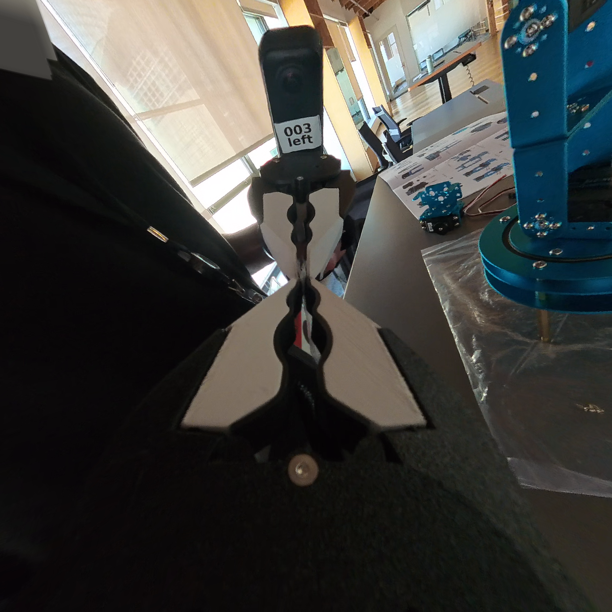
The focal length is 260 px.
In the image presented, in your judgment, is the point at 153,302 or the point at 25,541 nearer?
the point at 25,541

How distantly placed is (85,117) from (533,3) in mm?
311

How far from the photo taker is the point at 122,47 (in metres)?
1.626

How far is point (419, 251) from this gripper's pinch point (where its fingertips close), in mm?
294

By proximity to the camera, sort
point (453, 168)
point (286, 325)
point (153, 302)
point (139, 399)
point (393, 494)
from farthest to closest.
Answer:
point (453, 168), point (153, 302), point (139, 399), point (286, 325), point (393, 494)

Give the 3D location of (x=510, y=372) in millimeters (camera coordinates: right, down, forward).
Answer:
(160, 52, 201)

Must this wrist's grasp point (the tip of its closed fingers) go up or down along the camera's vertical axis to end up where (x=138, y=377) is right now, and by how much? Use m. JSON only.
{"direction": "down", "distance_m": 0.078}

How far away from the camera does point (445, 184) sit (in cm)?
36.8

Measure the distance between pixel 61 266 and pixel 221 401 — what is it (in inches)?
8.72

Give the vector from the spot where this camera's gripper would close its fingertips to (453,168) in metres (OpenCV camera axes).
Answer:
(0.301, -0.265, 0.370)

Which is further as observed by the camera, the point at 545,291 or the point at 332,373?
the point at 545,291

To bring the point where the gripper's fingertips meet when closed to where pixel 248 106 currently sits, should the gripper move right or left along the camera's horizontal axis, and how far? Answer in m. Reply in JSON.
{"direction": "left", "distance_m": 0.586}

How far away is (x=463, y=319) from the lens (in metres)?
0.259

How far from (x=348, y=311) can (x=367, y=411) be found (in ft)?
0.149

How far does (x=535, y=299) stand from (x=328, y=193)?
6.68 inches

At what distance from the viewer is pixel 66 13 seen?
1.400 meters

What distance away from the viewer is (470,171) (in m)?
0.478

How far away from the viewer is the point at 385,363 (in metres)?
0.081

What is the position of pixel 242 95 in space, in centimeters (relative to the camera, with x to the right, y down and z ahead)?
(-63.2, -208.8, 255.1)

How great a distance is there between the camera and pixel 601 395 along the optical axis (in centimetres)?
16.4

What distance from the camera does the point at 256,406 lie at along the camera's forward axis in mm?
68

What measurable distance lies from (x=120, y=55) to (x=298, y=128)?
228.9 cm

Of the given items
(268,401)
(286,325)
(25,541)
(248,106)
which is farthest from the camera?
(248,106)

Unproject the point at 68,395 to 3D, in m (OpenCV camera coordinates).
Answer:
(-0.171, 0.064, 0.185)

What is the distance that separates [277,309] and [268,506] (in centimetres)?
6.9

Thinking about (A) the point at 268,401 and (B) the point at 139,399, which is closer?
(A) the point at 268,401

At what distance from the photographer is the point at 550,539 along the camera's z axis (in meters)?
0.134
